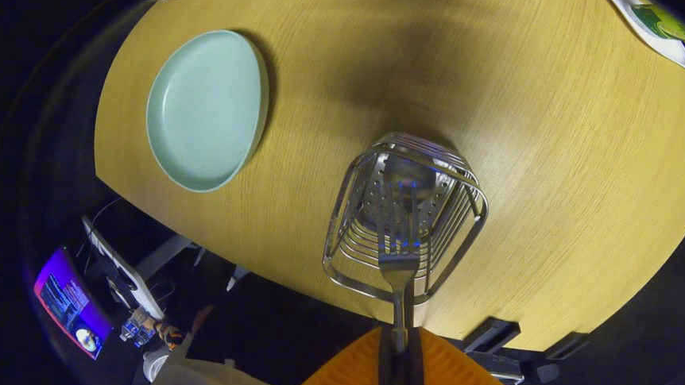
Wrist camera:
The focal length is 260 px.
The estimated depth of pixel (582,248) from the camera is 18.3 cm.
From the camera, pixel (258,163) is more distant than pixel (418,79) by 7.9 cm.
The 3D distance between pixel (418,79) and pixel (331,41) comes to 8.9 cm.
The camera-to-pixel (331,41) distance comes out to 19.8 cm.
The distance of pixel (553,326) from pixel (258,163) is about 45.5 cm.
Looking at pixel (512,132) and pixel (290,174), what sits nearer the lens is pixel (512,132).
